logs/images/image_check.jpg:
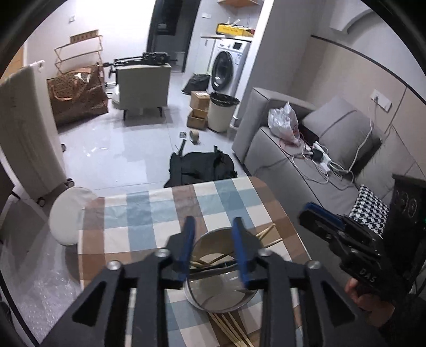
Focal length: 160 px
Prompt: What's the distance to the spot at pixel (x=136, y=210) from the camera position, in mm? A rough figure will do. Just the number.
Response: 379

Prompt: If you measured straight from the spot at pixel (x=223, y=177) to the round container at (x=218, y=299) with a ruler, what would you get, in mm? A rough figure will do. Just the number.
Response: 718

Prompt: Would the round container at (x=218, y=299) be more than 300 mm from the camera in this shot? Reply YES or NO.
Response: NO.

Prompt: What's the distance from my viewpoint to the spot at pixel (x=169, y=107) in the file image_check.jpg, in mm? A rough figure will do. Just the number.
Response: 1559

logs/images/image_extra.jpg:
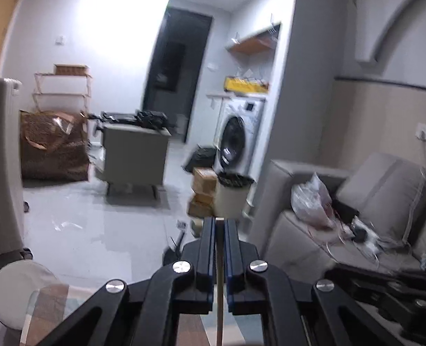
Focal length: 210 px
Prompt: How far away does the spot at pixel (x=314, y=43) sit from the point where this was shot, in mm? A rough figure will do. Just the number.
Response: 1270

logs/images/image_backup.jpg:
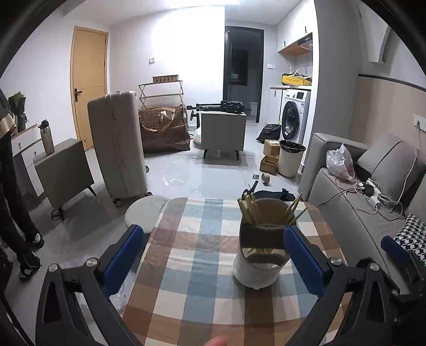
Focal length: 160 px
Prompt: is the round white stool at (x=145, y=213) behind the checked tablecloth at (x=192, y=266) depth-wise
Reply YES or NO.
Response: YES.

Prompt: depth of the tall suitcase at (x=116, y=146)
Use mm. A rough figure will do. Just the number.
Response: 828

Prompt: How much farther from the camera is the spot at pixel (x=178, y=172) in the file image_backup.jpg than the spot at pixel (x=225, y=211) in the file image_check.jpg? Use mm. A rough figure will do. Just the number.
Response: 1045

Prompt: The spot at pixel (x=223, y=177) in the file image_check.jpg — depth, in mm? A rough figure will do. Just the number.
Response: 887

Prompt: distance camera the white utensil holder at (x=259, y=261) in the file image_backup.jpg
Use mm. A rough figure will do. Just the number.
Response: 274

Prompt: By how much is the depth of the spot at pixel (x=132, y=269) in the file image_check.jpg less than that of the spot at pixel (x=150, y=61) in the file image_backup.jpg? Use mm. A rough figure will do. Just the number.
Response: 1967

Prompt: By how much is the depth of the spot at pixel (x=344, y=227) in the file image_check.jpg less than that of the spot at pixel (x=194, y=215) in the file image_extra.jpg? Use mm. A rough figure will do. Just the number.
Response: 1248

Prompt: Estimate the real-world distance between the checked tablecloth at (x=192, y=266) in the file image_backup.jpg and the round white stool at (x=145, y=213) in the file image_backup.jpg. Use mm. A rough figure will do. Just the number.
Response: 478

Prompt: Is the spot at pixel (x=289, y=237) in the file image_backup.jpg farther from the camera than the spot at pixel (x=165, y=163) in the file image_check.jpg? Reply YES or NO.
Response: NO.

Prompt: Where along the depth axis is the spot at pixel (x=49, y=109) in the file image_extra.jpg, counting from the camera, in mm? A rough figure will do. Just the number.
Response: 1758

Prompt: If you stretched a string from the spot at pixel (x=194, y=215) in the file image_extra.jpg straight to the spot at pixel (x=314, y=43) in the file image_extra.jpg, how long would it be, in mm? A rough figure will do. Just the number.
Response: 1545

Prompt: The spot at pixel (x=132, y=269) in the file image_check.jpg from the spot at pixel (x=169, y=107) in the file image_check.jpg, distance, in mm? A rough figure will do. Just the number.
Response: 1755

